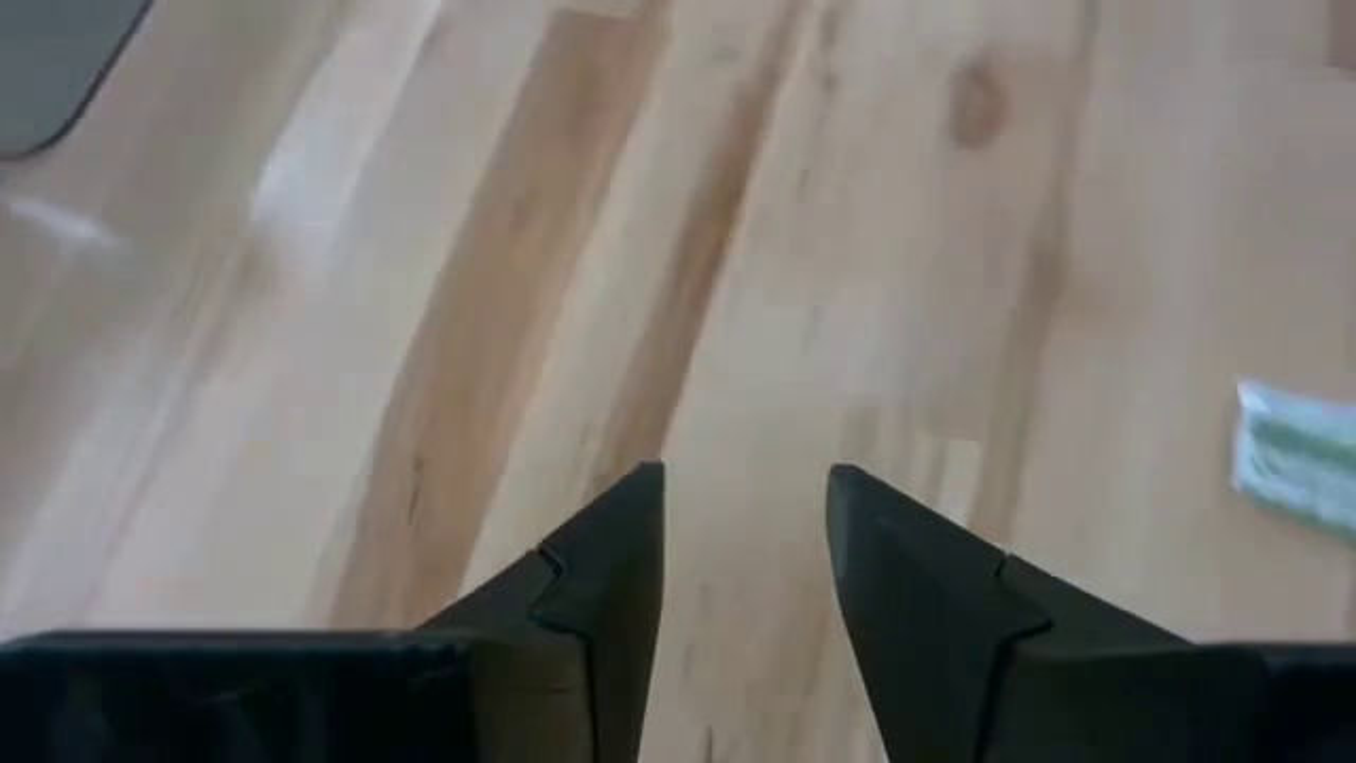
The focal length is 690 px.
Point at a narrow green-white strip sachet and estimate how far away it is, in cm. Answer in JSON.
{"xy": [1297, 431], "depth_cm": 18.5}
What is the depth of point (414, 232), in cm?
22.9
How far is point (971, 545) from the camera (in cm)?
7.7
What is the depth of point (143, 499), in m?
0.213
